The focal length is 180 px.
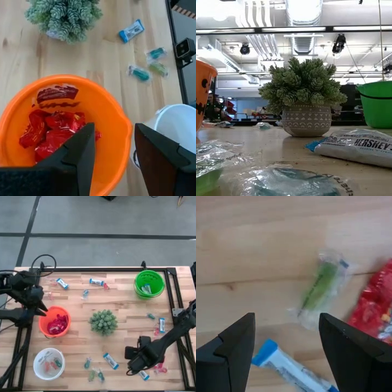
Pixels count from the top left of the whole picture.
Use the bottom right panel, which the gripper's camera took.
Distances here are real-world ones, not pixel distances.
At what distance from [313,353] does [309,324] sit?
3.2cm

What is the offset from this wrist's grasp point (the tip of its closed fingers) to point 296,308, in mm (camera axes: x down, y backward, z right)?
(-6, -51, 3)

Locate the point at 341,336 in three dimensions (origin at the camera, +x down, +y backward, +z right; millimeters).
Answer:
(19, -81, 21)

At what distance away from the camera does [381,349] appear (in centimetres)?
6.7

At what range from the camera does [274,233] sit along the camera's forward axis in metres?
0.140

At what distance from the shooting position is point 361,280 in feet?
0.517

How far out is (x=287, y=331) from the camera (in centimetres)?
16.7

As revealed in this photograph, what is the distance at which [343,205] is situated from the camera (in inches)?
5.47

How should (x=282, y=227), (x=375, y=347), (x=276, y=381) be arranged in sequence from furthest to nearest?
(x=276, y=381), (x=282, y=227), (x=375, y=347)

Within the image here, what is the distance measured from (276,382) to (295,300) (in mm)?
92

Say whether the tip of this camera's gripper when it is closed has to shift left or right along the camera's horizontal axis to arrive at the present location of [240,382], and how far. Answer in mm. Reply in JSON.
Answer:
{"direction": "left", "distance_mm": 22}

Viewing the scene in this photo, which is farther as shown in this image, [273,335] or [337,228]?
[273,335]

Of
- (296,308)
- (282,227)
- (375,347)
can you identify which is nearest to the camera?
(375,347)

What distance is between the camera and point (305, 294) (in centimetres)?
15.7

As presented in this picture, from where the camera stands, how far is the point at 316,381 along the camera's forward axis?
0.166 meters

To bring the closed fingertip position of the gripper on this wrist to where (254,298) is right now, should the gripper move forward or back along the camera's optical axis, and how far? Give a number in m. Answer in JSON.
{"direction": "forward", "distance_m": 0.045}

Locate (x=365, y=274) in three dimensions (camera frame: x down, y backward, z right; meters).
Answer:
(-0.017, -0.156, 0.060)

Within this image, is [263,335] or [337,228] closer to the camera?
[337,228]

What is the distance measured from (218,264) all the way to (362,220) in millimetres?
120

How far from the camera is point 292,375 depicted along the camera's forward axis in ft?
0.544

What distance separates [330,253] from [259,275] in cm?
6.2

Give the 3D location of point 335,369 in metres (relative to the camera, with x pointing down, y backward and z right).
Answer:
(0.036, -0.088, 0.020)

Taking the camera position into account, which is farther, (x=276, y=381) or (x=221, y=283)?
(x=276, y=381)

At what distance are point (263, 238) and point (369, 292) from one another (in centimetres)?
10.0

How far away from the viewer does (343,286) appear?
0.158 metres

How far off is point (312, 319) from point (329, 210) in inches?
3.61

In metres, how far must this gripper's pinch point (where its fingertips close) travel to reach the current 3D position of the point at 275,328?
0.059
